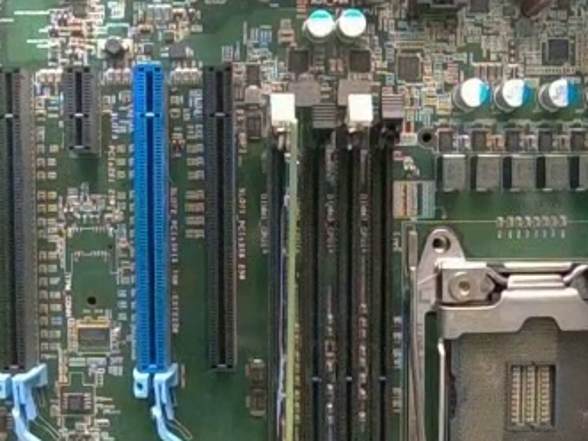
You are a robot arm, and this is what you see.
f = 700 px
Question: how far away is the spot at pixel (116, 411) from the camera in this shot
a) 21.4 cm
b) 35.8 cm
Answer: a

Question: Please tell me the depth of the spot at pixel (434, 274) as seen from the camera.
a) 35.3 cm
b) 57.2 cm
c) 21.8 cm
d) 13.5 cm
Answer: c

Question: From the camera's point of view, is the spot at pixel (393, 303) more than 9.2 cm away?
a) Yes
b) No
Answer: a

Question: Looking at this photo, what's the depth of the spot at pixel (139, 22)?
a) 81.9 cm
b) 21.2 cm
c) 161.1 cm
d) 41.6 cm
Answer: b

